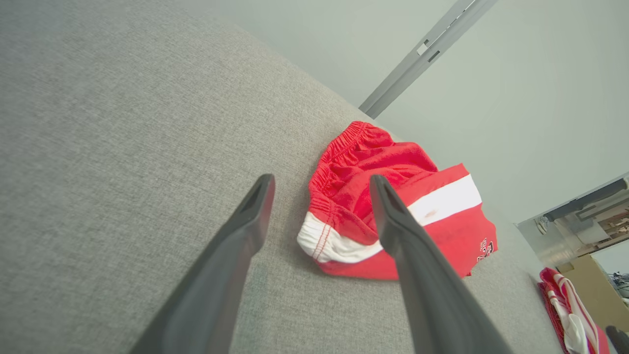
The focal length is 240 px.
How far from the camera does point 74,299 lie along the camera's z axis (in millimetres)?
96

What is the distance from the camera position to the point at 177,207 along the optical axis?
0.140 metres

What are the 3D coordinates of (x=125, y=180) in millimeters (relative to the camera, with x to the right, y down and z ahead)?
(-108, 8, 132)

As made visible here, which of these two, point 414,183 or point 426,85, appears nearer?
point 414,183

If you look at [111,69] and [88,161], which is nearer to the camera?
[88,161]

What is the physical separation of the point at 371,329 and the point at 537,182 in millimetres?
1115

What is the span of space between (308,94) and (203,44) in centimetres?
13.2

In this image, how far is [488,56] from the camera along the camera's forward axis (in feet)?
2.021

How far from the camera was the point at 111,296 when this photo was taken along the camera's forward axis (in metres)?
0.104

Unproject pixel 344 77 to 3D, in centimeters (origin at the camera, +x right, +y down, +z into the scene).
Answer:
(8.0, -25.4, 67.4)

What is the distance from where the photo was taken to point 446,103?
2.338 ft

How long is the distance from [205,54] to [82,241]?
20.0 cm

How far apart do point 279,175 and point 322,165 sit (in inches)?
1.54

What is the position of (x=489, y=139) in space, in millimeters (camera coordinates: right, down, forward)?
(581, -94, 789)

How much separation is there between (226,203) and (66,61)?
0.146 m

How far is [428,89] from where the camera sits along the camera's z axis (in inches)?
27.13

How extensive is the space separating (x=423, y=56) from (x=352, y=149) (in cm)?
52.5

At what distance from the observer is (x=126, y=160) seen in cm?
13.8

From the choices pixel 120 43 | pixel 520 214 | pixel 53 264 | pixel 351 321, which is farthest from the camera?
pixel 520 214

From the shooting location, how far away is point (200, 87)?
0.207 m

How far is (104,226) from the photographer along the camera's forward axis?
0.380 feet

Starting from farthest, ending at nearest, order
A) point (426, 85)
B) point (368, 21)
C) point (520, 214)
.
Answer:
point (520, 214), point (426, 85), point (368, 21)

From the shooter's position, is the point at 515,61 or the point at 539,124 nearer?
the point at 515,61
